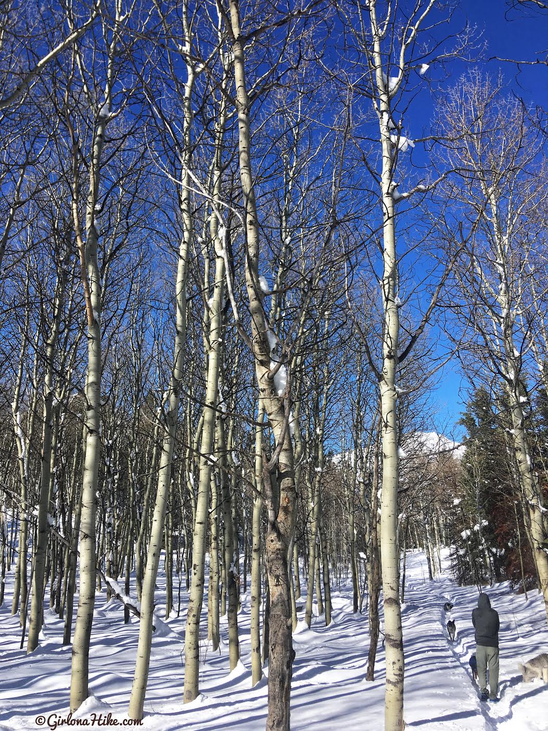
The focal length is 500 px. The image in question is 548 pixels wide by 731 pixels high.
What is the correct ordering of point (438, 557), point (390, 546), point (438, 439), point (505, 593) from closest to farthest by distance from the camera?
point (390, 546), point (438, 439), point (505, 593), point (438, 557)

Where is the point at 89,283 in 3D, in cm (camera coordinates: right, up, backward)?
(-216, 96, -580)

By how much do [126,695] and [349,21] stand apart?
795cm

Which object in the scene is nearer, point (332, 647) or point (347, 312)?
point (347, 312)

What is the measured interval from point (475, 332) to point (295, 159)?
430cm

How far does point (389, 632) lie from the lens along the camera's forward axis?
14.3 ft

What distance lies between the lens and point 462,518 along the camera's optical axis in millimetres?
27609

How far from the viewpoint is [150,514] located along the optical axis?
1504 cm

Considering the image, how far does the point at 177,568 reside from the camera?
1123 inches

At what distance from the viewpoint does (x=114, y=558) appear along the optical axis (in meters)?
17.5

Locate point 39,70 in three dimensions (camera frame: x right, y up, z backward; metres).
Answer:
(-1.44, 1.82, -3.06)

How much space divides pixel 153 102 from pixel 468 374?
327 inches

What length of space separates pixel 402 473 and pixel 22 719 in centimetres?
1339

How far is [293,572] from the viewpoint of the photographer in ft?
51.3

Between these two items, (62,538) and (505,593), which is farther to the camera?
(505,593)

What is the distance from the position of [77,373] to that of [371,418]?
8733mm

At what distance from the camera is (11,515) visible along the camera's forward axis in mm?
8031

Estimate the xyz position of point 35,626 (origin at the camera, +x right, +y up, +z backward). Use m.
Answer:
(-3.86, -4.23, -8.03)

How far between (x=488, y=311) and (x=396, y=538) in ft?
17.6

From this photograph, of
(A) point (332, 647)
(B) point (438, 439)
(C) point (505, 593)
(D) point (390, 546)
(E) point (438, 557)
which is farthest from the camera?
(E) point (438, 557)

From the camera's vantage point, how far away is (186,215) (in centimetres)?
566

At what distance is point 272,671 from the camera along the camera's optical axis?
2.73 meters

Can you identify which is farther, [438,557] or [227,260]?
[438,557]
